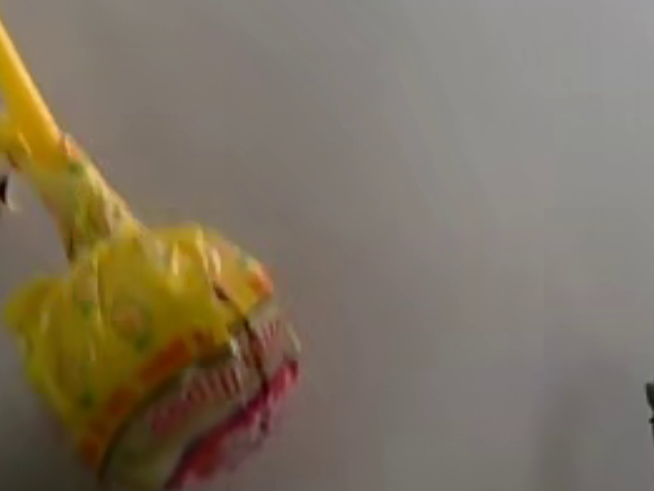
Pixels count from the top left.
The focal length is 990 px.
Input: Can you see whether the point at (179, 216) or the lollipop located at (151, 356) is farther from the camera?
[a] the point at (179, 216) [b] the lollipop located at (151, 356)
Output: a
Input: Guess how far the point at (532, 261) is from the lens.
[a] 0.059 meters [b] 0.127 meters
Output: b
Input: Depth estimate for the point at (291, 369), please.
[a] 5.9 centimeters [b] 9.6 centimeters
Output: b
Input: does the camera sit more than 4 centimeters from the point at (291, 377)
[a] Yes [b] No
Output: a
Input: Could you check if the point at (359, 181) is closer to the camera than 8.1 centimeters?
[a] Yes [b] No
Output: b
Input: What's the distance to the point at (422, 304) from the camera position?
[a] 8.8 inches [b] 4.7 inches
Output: b
